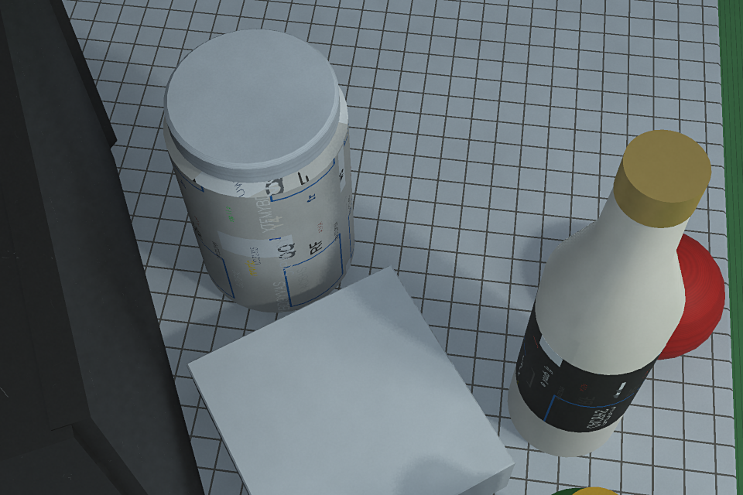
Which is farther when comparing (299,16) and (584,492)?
(299,16)

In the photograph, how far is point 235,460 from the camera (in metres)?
0.493

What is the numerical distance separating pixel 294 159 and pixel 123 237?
0.374 feet

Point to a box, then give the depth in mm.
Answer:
(350, 402), 506 mm

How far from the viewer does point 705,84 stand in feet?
2.143

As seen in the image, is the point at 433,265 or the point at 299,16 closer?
the point at 433,265

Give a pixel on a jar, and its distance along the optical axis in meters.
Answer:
(263, 166), 0.450 meters

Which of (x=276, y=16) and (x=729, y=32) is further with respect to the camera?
(x=729, y=32)

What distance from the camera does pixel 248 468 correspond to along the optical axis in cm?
49.1

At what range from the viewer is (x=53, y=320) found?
262 millimetres

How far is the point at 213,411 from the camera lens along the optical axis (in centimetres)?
50.5

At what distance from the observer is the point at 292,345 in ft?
1.713

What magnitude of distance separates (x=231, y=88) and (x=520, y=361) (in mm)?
191

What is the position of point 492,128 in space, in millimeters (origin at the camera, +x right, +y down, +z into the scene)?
(76, -75, 638)

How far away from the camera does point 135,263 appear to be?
1.761 ft

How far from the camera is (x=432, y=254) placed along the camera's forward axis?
1.950ft

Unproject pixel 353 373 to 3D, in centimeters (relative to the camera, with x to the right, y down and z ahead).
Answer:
(-0.9, 6.4, 51.4)

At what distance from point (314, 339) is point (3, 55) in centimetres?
25.6

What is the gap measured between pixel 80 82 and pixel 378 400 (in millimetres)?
235
